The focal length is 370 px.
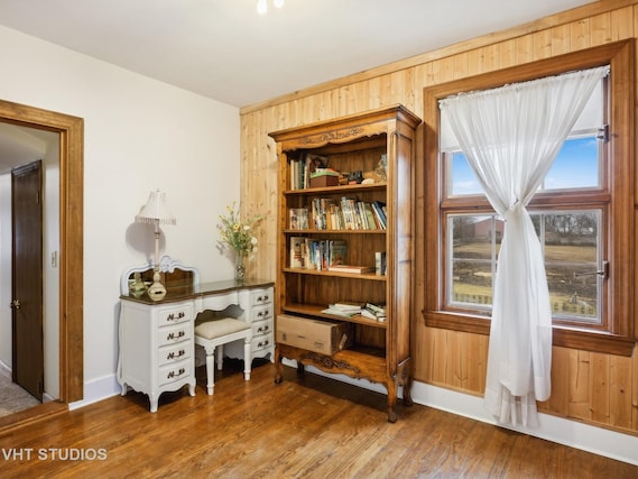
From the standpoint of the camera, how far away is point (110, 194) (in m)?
2.89

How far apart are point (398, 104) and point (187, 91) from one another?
2.08m

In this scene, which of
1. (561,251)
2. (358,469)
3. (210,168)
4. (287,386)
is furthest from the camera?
(210,168)

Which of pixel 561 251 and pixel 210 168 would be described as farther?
pixel 210 168

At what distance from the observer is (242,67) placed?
9.91 feet

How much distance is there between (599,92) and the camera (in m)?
2.28

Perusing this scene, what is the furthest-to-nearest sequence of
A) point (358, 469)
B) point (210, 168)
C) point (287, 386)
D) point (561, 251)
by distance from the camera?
1. point (210, 168)
2. point (287, 386)
3. point (561, 251)
4. point (358, 469)

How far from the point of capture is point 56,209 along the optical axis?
9.01 ft

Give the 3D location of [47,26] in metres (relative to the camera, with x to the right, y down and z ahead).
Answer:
(-1.76, -1.38, 2.34)

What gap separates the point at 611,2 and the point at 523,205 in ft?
4.03

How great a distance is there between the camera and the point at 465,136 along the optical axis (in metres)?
2.63

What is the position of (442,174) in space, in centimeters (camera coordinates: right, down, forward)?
(93, -49, 282)

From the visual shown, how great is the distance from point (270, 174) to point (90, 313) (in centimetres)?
202

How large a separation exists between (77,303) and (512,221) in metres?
3.10

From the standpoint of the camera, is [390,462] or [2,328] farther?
[2,328]

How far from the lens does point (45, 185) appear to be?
9.52 feet

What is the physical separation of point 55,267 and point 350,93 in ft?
9.15

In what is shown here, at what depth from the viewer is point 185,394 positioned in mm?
2934

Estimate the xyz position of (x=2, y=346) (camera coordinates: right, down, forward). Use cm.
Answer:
(-317, 107, 359)

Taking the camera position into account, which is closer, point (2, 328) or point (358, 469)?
point (358, 469)

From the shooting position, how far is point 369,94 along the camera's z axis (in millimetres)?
3109

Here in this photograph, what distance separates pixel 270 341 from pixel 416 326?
1.45 meters

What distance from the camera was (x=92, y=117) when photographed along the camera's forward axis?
277cm
